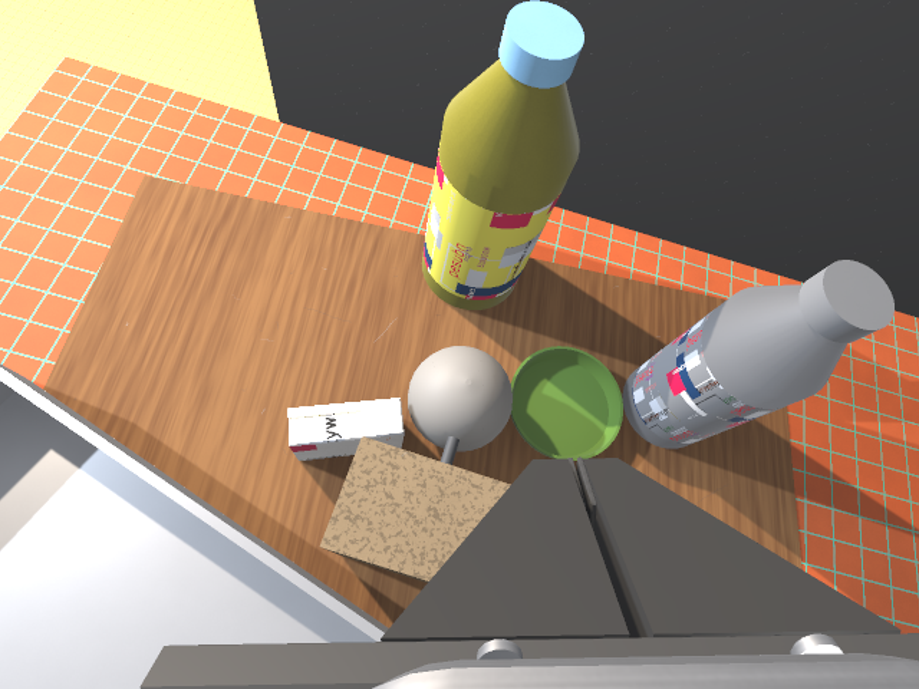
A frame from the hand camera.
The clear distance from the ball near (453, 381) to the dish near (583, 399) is 0.006 metres.
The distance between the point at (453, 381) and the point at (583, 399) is 0.103 metres.
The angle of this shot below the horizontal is 67°.
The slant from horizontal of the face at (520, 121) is 61°.
